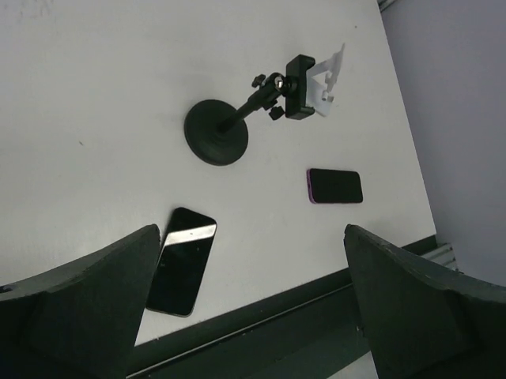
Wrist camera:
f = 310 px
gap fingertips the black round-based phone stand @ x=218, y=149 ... 36.0 cm
